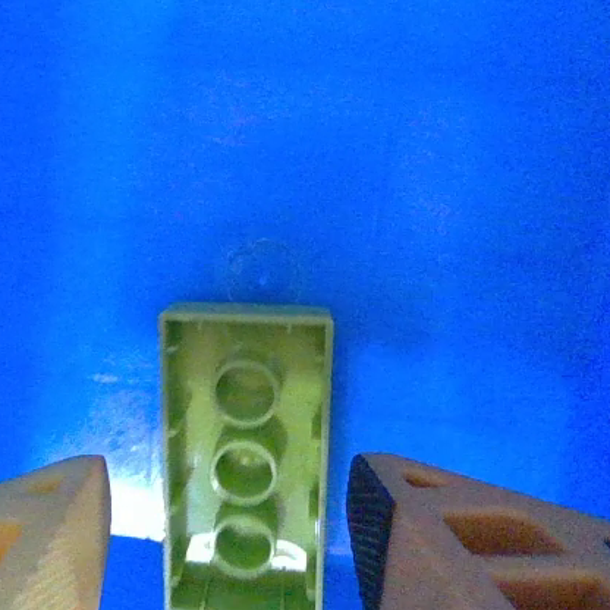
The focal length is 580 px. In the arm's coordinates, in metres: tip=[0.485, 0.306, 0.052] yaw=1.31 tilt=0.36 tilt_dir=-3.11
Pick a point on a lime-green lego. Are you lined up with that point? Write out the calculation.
Lime-green lego: pixel (245, 368)
Going straight down, the gripper lands at: (238, 443)
Offset right in the image: about 0.001 m
Offset up in the image: about 0.014 m
Image right, in the arm's axes = (cos(yaw), sin(yaw)) = (cos(1.31), sin(1.31)) = (0.258, 0.966)
Image up, in the arm's axes = (-sin(yaw), cos(yaw)) = (-0.966, 0.258)
Move = offset right * image right + offset up * image up = 0.001 * (0.258, 0.966) + 0.014 * (-0.966, 0.258) = (-0.013, 0.005) m
Goal = tip + move = (0.485, 0.306) + (-0.013, 0.005) = (0.472, 0.311) m
Distance to move = sqrt((-0.013)^2 + 0.005^2) = 0.014 m
Lined up (within 0.02 m)? 0.014 < 0.02, so yes
